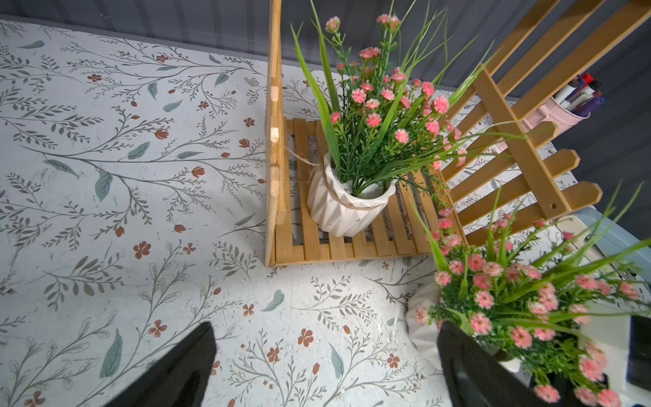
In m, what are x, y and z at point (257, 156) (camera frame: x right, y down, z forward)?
(-0.099, -0.063, 0.332)

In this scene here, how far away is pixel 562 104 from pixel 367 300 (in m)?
0.483

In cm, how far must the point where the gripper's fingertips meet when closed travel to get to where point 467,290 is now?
14.4

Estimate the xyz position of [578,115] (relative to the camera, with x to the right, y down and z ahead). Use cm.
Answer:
(45.1, -14.5, 40.4)

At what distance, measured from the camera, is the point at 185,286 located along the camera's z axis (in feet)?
0.791

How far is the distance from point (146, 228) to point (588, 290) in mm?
402

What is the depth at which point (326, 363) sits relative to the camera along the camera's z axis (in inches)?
9.62

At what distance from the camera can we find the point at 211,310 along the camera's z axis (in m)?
0.238

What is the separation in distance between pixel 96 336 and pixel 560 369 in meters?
0.383

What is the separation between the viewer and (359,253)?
284 millimetres

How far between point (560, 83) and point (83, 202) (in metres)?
0.520

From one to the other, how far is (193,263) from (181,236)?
0.034 meters

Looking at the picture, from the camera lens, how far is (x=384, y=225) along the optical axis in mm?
315

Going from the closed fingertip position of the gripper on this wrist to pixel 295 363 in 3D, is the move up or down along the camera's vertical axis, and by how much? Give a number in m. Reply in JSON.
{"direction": "down", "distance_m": 0.106}

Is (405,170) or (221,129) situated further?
(221,129)

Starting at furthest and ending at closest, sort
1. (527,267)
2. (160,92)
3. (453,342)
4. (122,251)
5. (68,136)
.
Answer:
1. (160,92)
2. (68,136)
3. (122,251)
4. (527,267)
5. (453,342)

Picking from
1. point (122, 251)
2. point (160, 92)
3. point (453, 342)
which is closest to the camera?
point (453, 342)

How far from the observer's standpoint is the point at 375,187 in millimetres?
239

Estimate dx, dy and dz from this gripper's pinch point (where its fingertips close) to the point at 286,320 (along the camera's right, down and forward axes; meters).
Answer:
(-0.043, 0.071, 0.156)

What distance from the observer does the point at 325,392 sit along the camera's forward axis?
233mm

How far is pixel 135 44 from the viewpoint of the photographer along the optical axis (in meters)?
0.362

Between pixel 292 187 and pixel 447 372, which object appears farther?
pixel 292 187

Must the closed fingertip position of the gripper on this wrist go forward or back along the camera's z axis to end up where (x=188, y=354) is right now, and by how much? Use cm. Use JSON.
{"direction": "back", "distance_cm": 1.7}

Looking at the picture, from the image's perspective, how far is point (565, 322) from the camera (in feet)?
0.538

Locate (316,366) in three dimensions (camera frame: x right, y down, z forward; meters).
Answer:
(-0.008, 0.162, 0.240)

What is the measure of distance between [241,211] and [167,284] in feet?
0.347

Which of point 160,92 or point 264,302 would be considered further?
point 160,92
